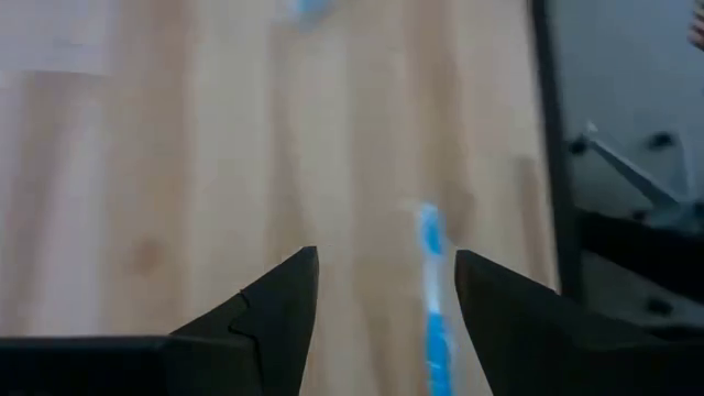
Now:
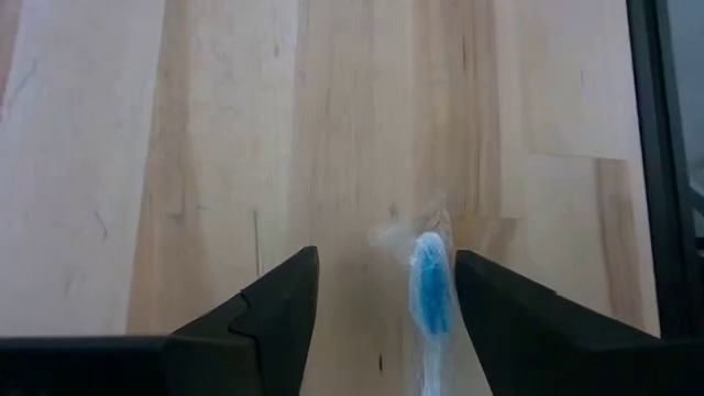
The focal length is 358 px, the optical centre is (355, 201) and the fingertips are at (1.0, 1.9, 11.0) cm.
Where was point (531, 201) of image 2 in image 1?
[483, 185]
